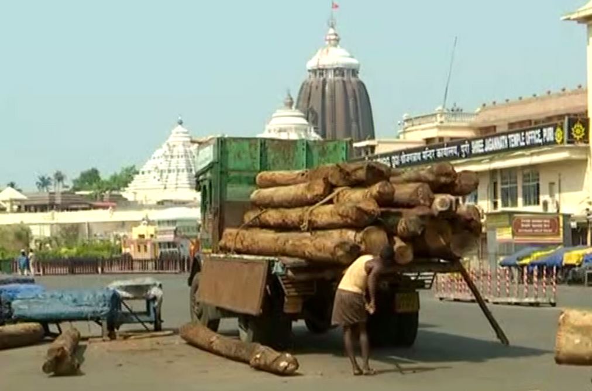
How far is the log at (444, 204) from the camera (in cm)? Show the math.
Edge pixels: (431, 204), (458, 204)
Real size ≈ 32.3 cm
Apparent size = 458 − 431 = 27 px
Focal length ≈ 1280 px
Distance = focal length × real size ÷ apparent size = 1280 × 32.3 ÷ 27 = 1531.3 cm
